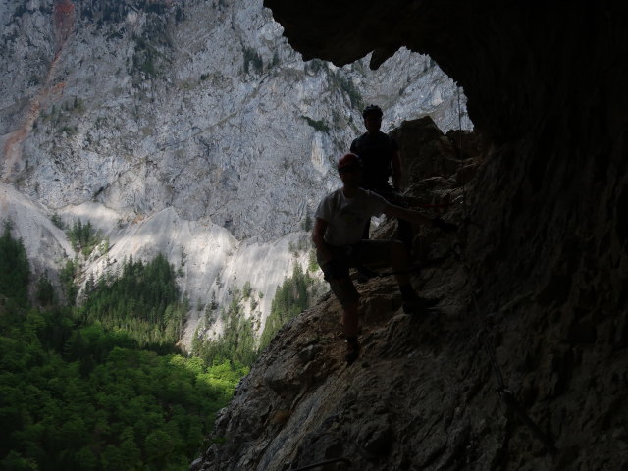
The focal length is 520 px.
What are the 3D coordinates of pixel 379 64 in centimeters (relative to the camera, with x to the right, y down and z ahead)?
(114, -299, 915)

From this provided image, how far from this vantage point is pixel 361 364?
20.5ft

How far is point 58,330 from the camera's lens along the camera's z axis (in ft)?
247

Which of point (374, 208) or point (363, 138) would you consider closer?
point (374, 208)

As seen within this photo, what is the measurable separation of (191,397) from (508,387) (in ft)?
205

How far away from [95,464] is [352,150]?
1768 inches

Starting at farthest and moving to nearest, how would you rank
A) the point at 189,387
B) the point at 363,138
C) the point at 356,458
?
the point at 189,387
the point at 363,138
the point at 356,458

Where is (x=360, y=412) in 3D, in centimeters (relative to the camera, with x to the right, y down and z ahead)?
(46, 174, 515)

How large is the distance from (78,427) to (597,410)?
2061 inches

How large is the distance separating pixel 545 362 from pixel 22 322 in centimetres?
8590

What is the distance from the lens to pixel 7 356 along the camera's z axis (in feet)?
191

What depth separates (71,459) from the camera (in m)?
43.1

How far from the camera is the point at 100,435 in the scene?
168 feet

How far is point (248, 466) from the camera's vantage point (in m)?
7.50

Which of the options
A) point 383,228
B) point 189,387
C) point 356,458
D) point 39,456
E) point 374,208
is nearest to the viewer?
point 356,458

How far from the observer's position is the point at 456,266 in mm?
6965

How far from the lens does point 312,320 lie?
9.72m

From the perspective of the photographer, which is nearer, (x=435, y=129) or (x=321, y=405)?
(x=321, y=405)

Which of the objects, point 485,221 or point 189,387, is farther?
point 189,387

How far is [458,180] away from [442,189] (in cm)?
36

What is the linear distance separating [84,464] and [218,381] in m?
28.0

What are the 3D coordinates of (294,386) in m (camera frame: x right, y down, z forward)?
(-0.29, 2.29, 7.96)

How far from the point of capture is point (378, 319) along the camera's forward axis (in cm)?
747
